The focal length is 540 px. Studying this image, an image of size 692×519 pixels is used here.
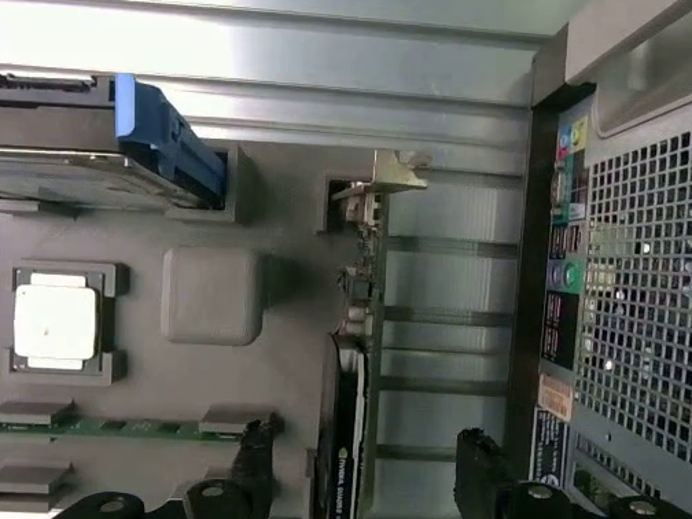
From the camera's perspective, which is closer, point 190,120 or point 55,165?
point 55,165

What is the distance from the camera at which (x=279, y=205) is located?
297 millimetres

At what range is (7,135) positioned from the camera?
0.472 feet

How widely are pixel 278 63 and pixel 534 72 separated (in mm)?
139

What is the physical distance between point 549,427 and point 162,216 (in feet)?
0.79

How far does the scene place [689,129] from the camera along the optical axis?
0.601ft

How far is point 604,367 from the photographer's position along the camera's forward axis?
0.23 metres

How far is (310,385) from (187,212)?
0.382 ft

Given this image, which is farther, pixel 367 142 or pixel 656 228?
pixel 367 142

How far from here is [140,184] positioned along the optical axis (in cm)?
18.6

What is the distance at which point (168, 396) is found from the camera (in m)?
0.29

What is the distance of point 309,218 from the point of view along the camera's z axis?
29.8 cm

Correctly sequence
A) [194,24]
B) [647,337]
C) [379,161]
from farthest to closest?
[194,24]
[647,337]
[379,161]

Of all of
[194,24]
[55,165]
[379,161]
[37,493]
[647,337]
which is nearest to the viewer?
[55,165]

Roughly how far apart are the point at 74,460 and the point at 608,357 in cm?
27.6

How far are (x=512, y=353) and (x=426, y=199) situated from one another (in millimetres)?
97

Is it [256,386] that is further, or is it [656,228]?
[256,386]

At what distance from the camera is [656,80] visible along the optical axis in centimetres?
21.5

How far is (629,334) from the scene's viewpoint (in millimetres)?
211

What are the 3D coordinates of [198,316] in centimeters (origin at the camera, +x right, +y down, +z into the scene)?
(-4.3, 1.7, 15.7)

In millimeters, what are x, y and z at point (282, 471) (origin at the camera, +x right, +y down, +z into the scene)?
(-36, 119, 298)

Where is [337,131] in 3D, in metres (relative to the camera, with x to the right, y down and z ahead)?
(-0.005, -0.071, 0.304)

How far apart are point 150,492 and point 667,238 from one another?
279 millimetres
